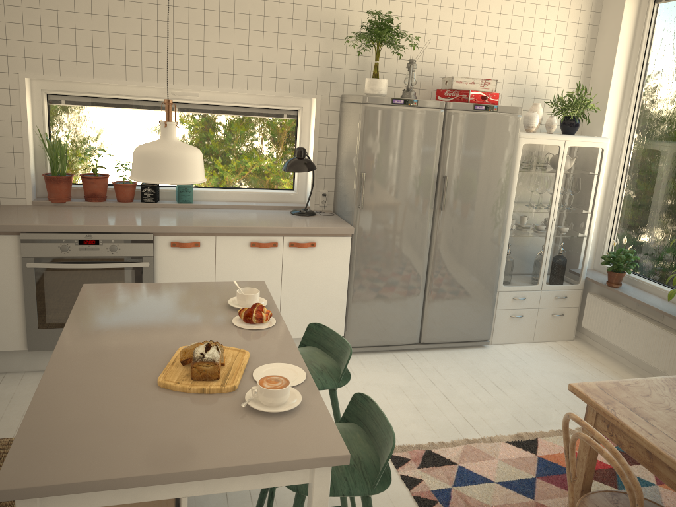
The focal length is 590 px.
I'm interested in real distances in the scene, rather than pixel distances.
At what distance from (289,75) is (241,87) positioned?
34 centimetres

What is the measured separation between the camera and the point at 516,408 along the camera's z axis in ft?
11.5

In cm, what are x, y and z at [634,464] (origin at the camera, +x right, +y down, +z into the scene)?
(152, 111, 301)

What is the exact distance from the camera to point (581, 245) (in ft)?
14.6

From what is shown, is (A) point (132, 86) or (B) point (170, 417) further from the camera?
(A) point (132, 86)

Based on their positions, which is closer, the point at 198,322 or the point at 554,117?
the point at 198,322

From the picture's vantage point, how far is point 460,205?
4011mm

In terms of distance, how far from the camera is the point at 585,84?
462 cm

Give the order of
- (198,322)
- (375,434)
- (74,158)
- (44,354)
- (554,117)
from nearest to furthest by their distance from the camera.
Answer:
(375,434), (198,322), (44,354), (74,158), (554,117)

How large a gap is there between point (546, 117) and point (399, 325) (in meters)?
2.04

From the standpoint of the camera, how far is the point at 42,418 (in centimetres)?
151

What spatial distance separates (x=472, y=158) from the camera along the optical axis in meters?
3.95

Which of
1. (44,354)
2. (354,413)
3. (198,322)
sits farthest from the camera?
(44,354)

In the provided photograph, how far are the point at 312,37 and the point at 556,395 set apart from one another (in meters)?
2.85

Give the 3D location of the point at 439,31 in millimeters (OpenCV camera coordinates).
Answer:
(727, -1563, 4199)

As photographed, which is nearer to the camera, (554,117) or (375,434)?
(375,434)

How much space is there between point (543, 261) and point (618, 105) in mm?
1330

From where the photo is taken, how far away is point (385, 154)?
12.4 ft

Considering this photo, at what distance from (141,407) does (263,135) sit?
291 centimetres

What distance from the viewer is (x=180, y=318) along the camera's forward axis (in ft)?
7.36

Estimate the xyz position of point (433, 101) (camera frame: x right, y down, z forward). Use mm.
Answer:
(617, -952, 3787)

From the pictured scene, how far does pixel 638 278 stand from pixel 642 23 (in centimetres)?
187

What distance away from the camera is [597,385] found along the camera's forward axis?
2.17 metres
